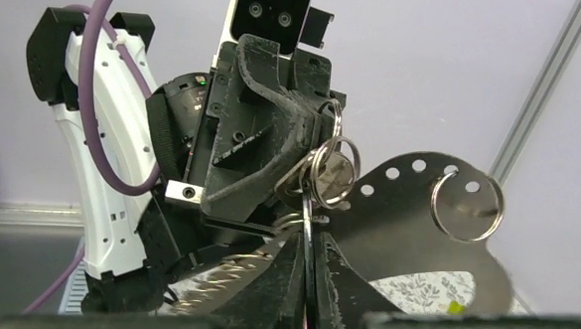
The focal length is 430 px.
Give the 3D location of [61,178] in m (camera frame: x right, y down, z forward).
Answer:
(-0.401, 0.025, 0.771)

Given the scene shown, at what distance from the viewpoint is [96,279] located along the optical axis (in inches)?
18.99

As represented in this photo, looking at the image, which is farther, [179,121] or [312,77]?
[179,121]

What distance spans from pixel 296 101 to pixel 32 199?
77.7cm

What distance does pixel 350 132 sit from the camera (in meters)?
0.84

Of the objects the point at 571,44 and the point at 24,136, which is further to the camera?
the point at 571,44

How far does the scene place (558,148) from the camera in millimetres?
820

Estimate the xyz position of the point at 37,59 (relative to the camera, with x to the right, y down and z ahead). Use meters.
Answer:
(-0.244, -0.101, 0.432)

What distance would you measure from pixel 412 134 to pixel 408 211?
2.388 ft

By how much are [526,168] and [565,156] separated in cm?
9.6

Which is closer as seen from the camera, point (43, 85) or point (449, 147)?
point (43, 85)

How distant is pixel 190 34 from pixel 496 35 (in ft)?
1.82

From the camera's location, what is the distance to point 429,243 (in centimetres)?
17.5

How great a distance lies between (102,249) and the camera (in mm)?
481

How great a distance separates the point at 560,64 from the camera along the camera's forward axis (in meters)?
0.83

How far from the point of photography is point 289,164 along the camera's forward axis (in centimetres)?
14.1

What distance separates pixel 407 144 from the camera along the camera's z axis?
0.88 metres
